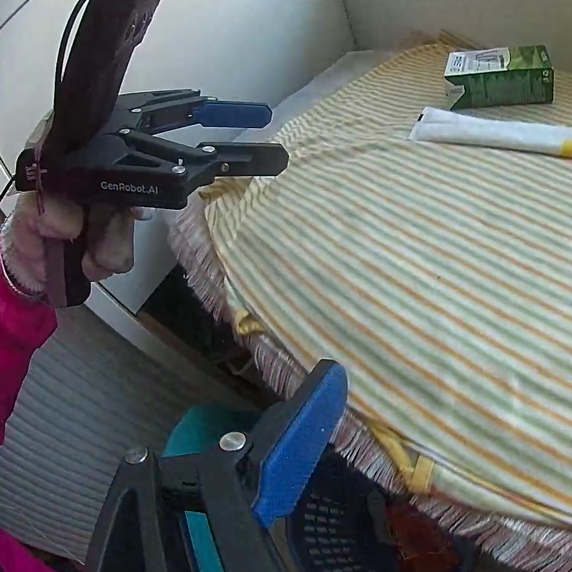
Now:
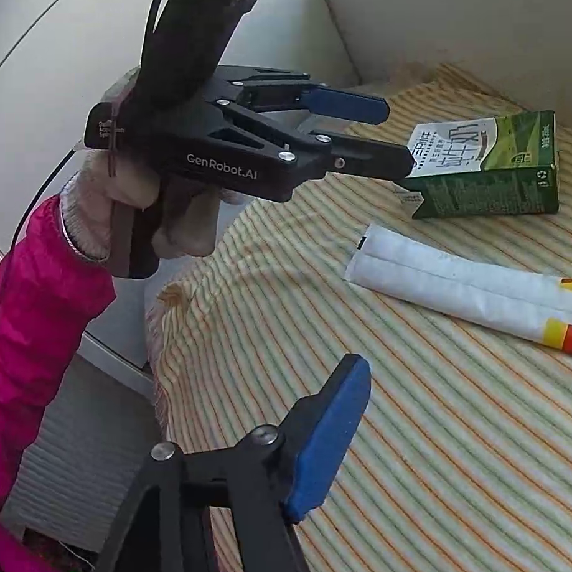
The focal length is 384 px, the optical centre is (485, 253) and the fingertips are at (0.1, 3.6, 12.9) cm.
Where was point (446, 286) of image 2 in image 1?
[493, 130]
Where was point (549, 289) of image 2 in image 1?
[559, 128]
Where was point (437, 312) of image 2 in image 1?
[488, 146]
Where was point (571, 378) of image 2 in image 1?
out of view
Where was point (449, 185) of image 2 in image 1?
[485, 79]
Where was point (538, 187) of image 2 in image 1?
[543, 82]
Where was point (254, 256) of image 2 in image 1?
[309, 146]
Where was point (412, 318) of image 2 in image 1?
[472, 151]
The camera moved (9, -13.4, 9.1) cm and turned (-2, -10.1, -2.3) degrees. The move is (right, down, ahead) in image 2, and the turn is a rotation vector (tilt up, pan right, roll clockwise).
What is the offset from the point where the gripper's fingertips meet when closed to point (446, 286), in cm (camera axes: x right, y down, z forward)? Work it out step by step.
Same point in image 1: (493, 130)
Lens distortion: small
With the camera's turn undone = (493, 130) rotated by (2, 10.1, 2.3) degrees = (568, 114)
Shift in y = 114 - 286 = -172 px
Pixels from centre = 114 - 253 = -139 px
Depth = (focal length * move down - pixels from centre * move ahead) / shift = (384 * (-13.4) - (-139) * 9.1) / (-172) = (-5145.6 - (-1264.9)) / (-172) = -3880.7 / (-172) = 22.6 cm
Right of the camera = (x - centre x) * depth / focal length = (446 - 485) * 22.6 / 384 = -2.3 cm
Down from the camera = (y - centre y) * depth / focal length = (286 - 253) * 22.6 / 384 = 1.9 cm
Offset = (right, down, depth) - fingertips = (-2.3, 1.9, 22.6) - (0.1, 3.6, 12.9) = (-2.4, -1.7, 9.7) cm
Would the fingertips close on that exact spot? no
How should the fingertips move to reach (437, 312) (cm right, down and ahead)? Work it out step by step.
Same point in image 1: (488, 146)
Lens distortion: small
With the camera's turn undone = (488, 146) rotated by (2, 10.1, 2.3) degrees = (562, 131)
Shift in y = 131 - 312 = -181 px
Pixels from centre = 131 - 253 = -122 px
Depth = (focal length * move down - pixels from centre * move ahead) / shift = (384 * (-13.4) - (-122) * 9.1) / (-181) = (-5145.6 - (-1110.2)) / (-181) = -4035.4 / (-181) = 22.3 cm
Right of the camera = (x - centre x) * depth / focal length = (437 - 485) * 22.3 / 384 = -2.8 cm
Down from the camera = (y - centre y) * depth / focal length = (312 - 253) * 22.3 / 384 = 3.4 cm
Offset = (right, down, depth) - fingertips = (-2.8, 3.4, 22.3) - (0.1, 3.6, 12.9) = (-2.9, -0.2, 9.4) cm
Would the fingertips close on that exact spot? no
